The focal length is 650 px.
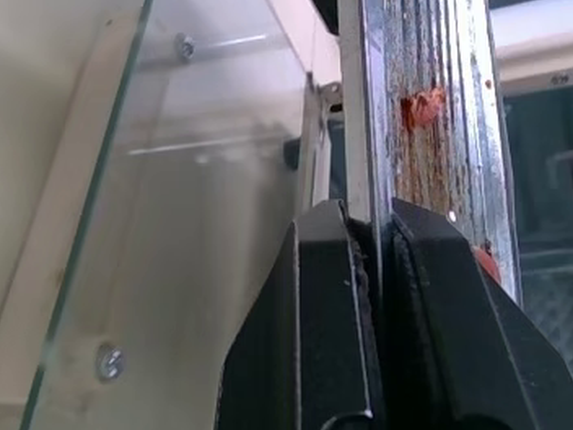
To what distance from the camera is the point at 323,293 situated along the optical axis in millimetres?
70

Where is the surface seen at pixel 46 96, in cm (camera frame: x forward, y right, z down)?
(21.7, -8.3, -4.1)

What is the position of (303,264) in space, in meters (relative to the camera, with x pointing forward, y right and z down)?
(0.073, 0.002, 0.006)

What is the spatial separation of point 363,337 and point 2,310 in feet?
0.490

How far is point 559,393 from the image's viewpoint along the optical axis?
0.063m

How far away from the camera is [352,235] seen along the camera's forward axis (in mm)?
80

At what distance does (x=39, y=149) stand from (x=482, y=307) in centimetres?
17.7

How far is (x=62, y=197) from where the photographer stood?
21.5cm

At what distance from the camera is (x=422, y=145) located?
0.152 meters

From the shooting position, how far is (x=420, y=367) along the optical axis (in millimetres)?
65

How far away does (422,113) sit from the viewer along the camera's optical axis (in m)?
0.156

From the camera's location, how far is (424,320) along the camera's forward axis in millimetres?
66

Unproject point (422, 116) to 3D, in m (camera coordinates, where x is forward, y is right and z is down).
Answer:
(0.156, 0.033, -0.024)

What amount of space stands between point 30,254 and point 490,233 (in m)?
0.149

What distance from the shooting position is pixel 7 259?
0.189 m

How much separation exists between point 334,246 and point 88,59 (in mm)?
193

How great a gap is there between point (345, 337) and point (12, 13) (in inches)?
7.44
